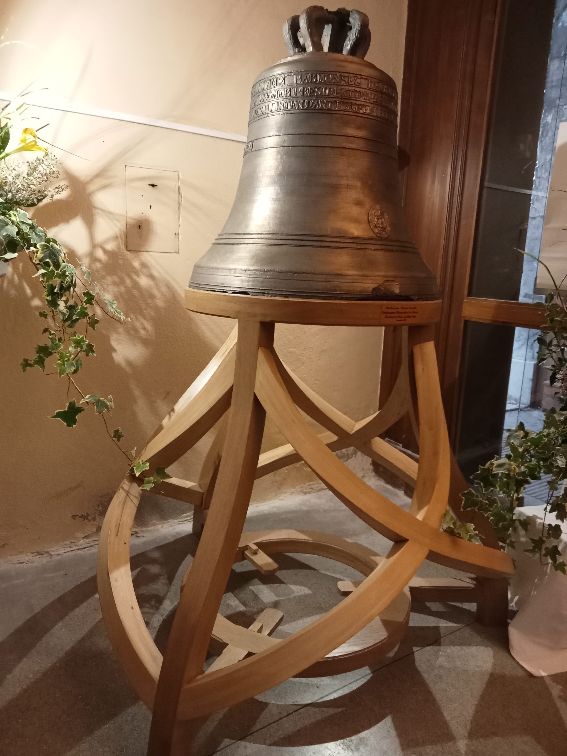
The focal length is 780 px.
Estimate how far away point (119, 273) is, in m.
2.29
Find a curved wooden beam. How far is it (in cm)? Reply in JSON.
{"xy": [360, 489], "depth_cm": 161.8}
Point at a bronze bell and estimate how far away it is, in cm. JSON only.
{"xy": [319, 178], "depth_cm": 164.2}
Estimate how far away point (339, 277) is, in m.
1.57
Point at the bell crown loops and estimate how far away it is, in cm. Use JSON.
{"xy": [327, 32], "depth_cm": 174.1}
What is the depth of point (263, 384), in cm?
159.9
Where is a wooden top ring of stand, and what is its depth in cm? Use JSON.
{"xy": [312, 309], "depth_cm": 153.4}
